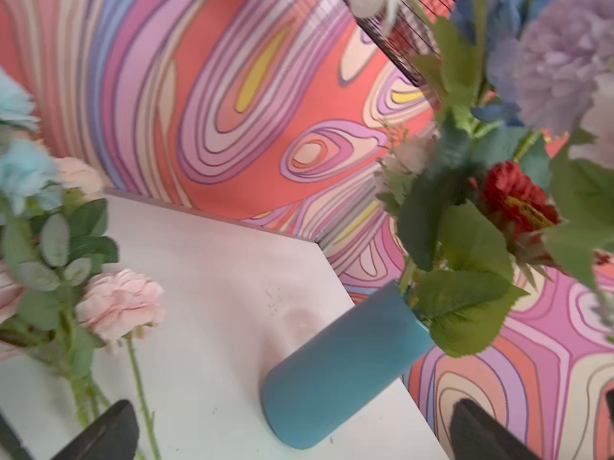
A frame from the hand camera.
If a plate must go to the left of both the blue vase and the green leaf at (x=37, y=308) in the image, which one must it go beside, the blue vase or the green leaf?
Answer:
the green leaf
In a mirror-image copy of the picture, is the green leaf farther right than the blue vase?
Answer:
yes
